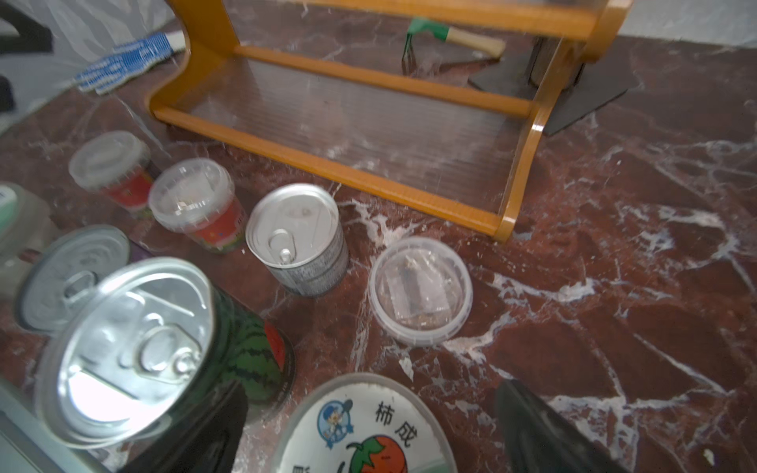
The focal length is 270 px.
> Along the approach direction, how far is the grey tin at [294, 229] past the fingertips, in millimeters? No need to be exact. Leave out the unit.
134
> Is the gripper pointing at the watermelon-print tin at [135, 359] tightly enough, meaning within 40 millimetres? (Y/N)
N
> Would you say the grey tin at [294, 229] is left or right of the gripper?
left
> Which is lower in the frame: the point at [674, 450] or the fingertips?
the point at [674, 450]
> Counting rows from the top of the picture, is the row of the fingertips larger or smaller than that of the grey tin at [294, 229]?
larger
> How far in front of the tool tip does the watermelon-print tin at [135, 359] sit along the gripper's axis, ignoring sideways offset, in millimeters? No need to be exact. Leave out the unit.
20
